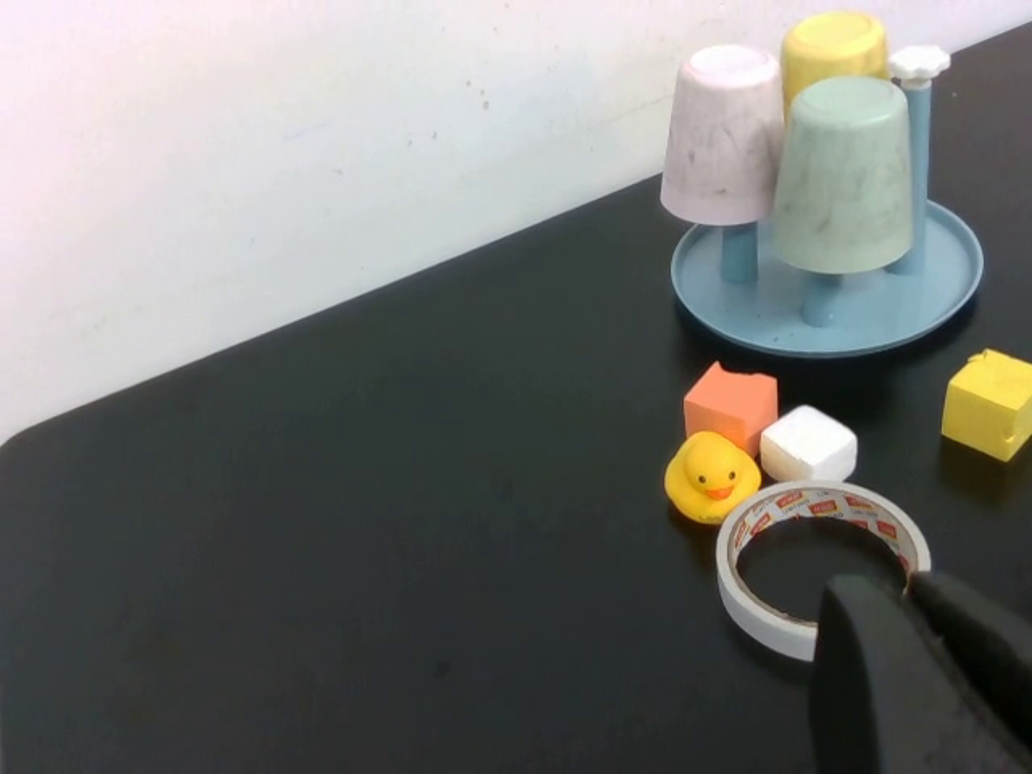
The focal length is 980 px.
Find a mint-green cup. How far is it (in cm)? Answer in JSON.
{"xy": [844, 202], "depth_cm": 52.6}
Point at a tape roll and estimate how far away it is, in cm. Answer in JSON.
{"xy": [790, 500], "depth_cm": 50.2}
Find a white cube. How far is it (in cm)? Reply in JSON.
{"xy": [808, 447], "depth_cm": 50.4}
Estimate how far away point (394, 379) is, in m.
0.647
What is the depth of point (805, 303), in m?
0.617
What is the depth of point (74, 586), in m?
0.544
